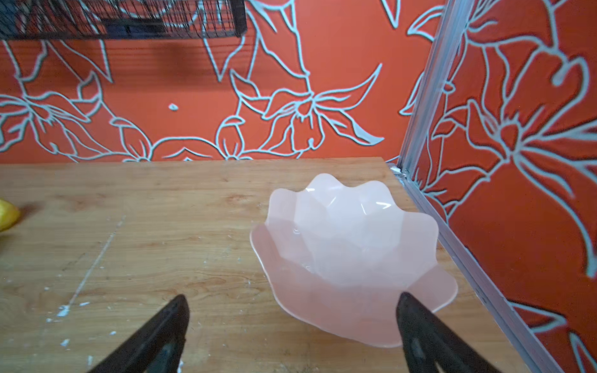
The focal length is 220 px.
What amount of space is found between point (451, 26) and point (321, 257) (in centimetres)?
47.2

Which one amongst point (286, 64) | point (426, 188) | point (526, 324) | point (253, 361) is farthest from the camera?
point (426, 188)

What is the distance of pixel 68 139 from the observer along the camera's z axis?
1.699 ft

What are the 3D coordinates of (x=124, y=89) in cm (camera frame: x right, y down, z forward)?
(-38.9, -20.3, 46.3)

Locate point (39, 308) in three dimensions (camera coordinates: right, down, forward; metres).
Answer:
(-0.333, 0.148, 0.271)

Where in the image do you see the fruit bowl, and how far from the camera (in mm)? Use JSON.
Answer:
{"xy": [342, 235], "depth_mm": 373}

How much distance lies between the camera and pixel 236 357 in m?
0.238

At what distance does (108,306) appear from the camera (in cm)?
27.6

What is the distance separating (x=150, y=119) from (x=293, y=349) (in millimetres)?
538

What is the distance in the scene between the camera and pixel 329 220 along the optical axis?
385mm

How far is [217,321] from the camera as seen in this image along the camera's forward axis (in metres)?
0.265

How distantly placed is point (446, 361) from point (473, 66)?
18.93 inches

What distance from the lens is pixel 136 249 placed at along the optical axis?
344 millimetres

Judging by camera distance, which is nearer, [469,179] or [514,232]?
[514,232]

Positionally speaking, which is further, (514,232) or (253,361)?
(514,232)

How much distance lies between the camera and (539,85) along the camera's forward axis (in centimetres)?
28.7

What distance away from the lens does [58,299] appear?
281mm

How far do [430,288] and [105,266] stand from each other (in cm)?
44.5
